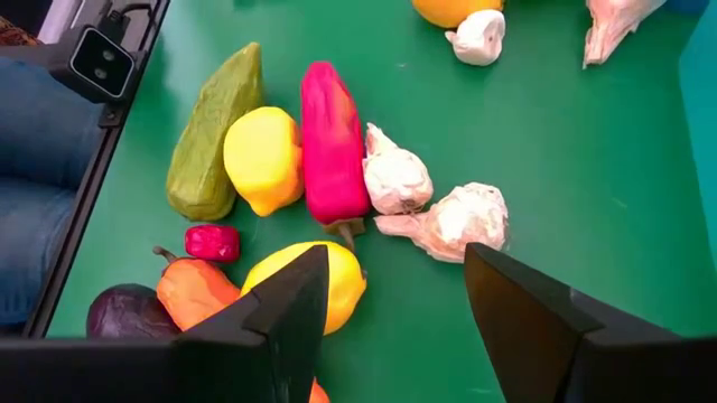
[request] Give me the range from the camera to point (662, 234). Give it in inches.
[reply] Approximately 7 in
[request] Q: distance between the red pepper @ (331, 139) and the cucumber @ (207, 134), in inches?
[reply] Approximately 3 in
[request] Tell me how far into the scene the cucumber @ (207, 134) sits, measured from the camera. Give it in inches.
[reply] Approximately 9 in
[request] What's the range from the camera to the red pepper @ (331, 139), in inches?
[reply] Approximately 8 in
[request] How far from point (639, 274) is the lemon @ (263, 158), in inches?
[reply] Approximately 8 in
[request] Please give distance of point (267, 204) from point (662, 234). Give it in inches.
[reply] Approximately 8 in
